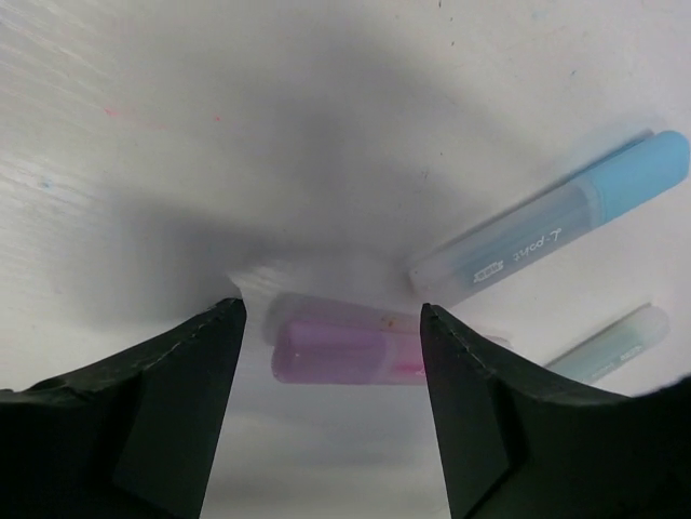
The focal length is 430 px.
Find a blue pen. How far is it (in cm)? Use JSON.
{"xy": [651, 167], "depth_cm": 15.9}
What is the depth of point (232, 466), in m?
0.191
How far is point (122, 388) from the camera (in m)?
0.072
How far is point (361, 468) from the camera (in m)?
0.223
